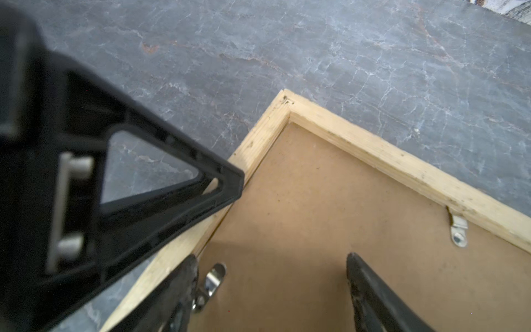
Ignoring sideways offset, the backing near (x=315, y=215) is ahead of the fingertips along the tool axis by 2.3 centimetres.
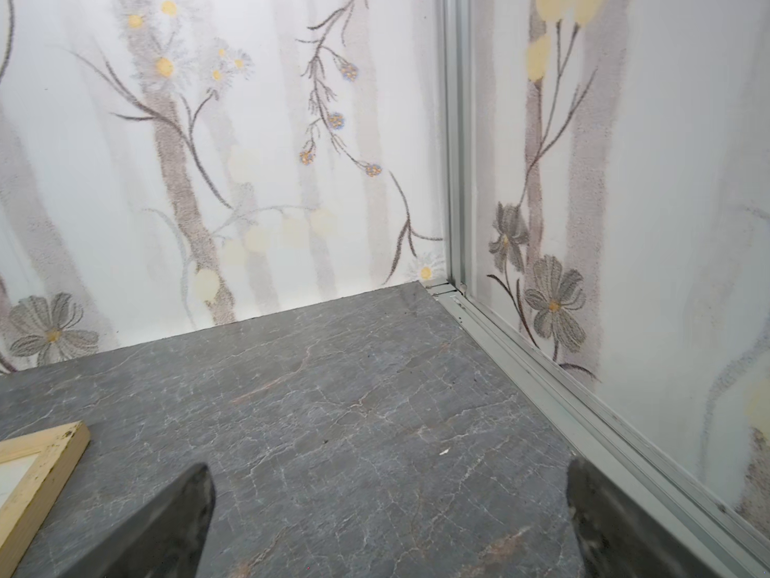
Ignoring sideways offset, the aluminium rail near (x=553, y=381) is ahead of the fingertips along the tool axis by 23.5 centimetres.
